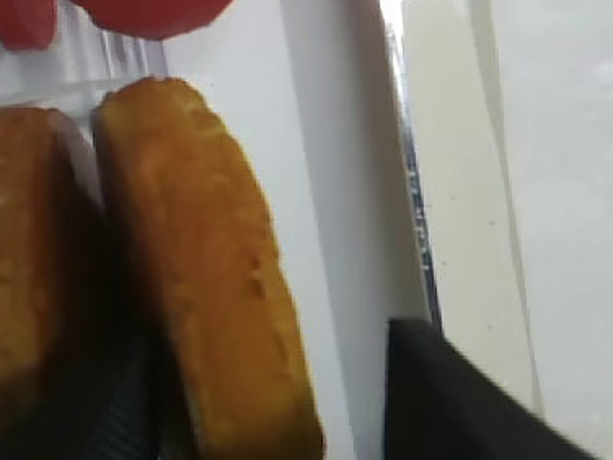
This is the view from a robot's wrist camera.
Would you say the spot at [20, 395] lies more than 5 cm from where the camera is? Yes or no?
Yes.
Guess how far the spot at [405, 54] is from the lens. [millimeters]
217
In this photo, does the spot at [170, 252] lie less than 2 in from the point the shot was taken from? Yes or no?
No.
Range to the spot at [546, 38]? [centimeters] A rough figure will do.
22
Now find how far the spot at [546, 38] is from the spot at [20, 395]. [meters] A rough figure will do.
0.17
